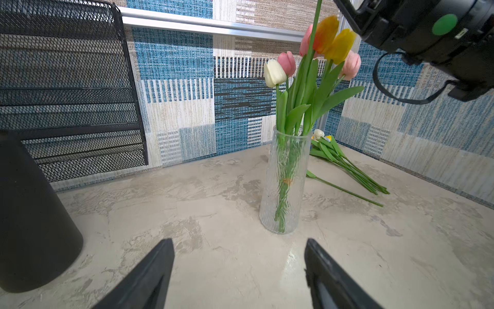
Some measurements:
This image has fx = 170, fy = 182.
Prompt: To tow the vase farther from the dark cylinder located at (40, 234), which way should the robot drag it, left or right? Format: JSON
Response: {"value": "right"}

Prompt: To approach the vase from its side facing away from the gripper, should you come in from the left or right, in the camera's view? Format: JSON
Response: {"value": "right"}

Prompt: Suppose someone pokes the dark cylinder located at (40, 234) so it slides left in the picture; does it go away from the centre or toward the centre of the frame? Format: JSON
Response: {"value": "away from the centre"}

